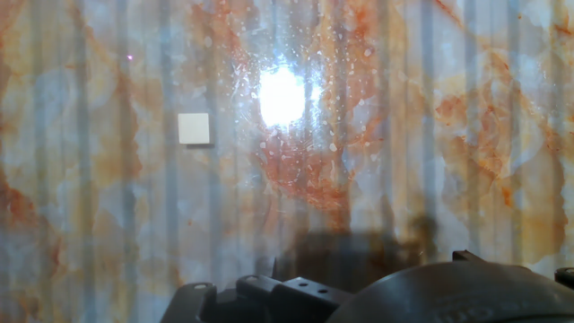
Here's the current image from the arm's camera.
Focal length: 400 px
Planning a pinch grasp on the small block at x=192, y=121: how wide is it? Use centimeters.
About 3.0 cm.
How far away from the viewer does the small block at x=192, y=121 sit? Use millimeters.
About 399 mm.
